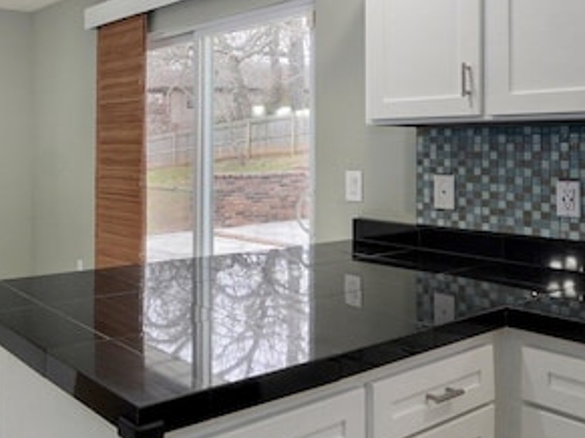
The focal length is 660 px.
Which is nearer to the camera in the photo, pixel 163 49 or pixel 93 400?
pixel 93 400

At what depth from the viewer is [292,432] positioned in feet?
4.08

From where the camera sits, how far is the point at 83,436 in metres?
1.23

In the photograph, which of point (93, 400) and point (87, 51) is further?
point (87, 51)

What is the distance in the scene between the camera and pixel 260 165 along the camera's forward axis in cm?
344

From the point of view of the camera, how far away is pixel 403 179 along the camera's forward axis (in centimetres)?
266

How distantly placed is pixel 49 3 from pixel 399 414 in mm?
4514

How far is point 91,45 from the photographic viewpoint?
4477 millimetres

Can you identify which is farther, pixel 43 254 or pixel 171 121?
pixel 43 254

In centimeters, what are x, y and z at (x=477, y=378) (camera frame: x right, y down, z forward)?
(42, 37, 172)

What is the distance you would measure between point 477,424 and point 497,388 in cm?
12

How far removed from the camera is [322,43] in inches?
114

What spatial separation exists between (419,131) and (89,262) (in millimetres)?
2889

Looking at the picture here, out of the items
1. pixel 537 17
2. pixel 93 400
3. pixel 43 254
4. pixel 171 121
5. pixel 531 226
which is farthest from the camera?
pixel 43 254

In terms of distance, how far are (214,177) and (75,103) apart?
160cm

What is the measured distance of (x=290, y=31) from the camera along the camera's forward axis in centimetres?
318

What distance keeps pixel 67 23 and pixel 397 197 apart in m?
3.24

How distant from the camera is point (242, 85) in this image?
3.52m

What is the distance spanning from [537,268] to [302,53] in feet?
4.68

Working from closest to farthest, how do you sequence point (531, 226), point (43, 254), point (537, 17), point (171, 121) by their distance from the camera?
point (537, 17) → point (531, 226) → point (171, 121) → point (43, 254)

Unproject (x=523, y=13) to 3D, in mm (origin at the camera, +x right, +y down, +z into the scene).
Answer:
(654, -600, 2009)

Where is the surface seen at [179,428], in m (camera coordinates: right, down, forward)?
(-0.18, 0.33, 1.06)

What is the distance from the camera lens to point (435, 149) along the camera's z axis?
2563 mm
